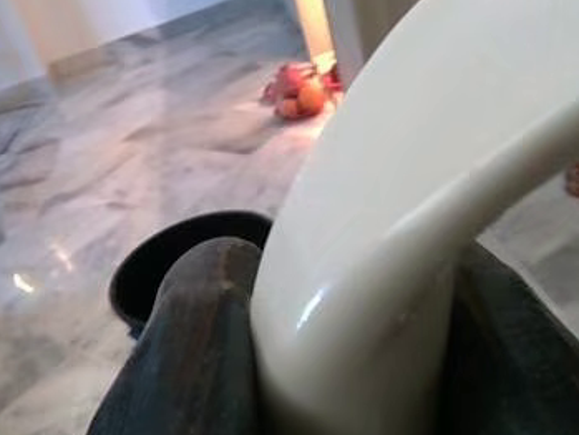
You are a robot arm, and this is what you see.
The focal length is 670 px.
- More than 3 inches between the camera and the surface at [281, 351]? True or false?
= False
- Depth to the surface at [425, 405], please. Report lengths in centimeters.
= 6.5
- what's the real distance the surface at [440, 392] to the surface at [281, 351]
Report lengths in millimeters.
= 17
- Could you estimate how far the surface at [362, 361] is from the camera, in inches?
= 2.3
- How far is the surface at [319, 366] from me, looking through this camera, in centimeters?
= 6.0
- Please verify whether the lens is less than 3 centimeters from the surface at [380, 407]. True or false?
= False
